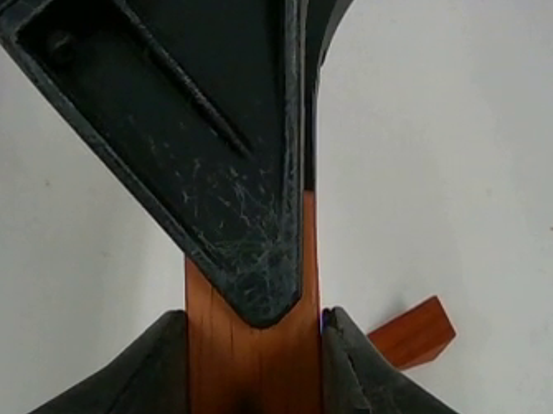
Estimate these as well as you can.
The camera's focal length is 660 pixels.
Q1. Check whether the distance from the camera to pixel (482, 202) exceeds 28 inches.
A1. No.

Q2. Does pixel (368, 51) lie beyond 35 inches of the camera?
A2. No.

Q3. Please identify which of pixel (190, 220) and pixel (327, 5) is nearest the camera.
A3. pixel (190, 220)

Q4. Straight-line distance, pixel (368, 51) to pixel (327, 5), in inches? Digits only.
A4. 16.0

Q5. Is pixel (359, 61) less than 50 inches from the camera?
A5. Yes.

